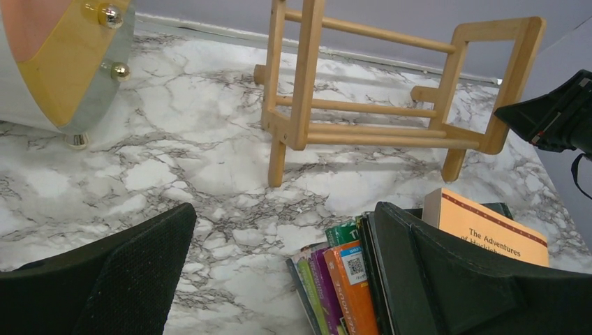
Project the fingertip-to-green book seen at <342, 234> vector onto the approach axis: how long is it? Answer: Roughly 2.2 inches.
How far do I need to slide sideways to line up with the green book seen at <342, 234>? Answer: From here, 1.9 inches to the right.
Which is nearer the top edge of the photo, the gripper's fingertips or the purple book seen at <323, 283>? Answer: The gripper's fingertips are nearer the top of the photo than the purple book seen at <323, 283>.
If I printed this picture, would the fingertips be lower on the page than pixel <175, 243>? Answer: No.
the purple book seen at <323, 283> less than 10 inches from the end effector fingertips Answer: Yes
